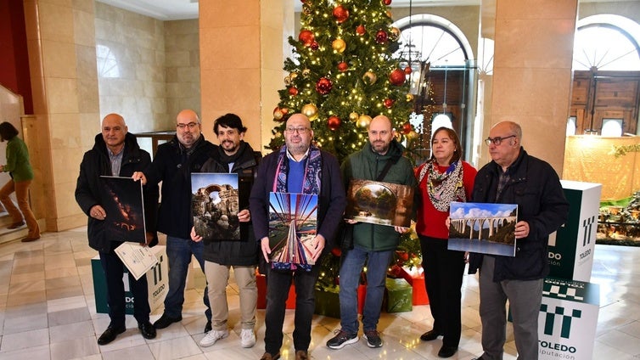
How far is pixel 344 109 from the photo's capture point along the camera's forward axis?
3.97 m

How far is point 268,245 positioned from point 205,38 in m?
3.61

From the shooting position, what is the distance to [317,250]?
9.67ft

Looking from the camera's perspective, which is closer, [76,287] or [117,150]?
[117,150]

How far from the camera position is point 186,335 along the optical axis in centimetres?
380

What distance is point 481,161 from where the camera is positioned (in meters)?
5.51

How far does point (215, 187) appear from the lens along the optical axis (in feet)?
10.2

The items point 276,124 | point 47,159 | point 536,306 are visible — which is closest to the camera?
point 536,306

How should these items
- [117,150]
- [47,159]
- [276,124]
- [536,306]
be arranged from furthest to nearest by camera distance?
[47,159], [276,124], [117,150], [536,306]

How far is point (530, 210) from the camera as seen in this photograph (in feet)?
8.99

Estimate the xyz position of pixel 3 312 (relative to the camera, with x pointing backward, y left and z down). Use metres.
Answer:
(-4.36, 2.98, 1.25)

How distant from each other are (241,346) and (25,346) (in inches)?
68.4

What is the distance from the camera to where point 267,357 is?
330 cm

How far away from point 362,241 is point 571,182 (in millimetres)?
1949

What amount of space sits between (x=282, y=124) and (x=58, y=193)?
507cm

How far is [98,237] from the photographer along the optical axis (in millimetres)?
3393

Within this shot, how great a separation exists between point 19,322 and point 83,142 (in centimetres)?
442

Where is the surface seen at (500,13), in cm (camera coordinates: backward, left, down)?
(-506, -198, -183)

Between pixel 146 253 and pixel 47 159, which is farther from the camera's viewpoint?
pixel 47 159

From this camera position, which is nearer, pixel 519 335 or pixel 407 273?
pixel 519 335

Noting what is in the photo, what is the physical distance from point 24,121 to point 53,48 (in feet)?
4.06

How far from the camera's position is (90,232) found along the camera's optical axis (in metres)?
3.42

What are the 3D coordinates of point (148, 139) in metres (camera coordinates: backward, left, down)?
(-11.77, 4.36, -1.03)
